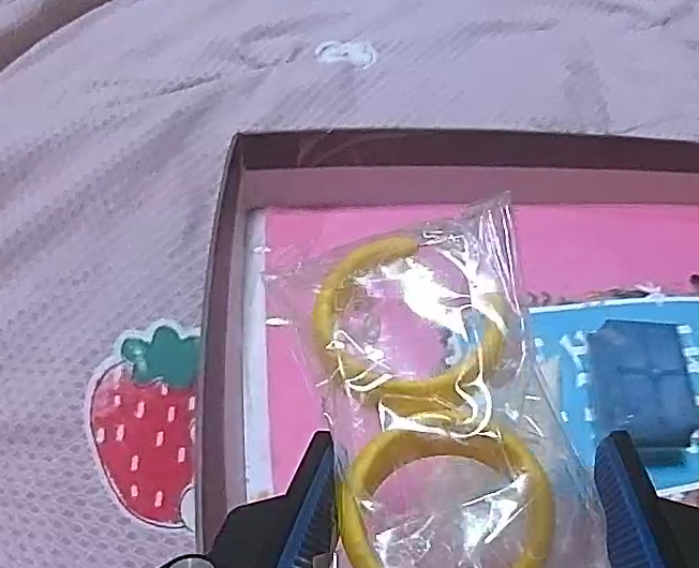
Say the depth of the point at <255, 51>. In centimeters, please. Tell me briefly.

Estimated at 35.1 cm.

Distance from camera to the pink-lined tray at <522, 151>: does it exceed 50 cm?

No.

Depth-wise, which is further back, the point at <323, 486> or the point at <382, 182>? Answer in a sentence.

My answer is the point at <382, 182>.

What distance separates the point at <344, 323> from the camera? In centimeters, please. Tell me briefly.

Close to 12.2 cm.

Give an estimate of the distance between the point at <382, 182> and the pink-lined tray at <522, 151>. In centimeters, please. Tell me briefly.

About 6.2 cm.

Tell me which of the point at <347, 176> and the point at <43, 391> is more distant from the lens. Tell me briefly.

Probably the point at <347, 176>.

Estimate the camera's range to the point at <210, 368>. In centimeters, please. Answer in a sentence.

It's 19.0 cm away.

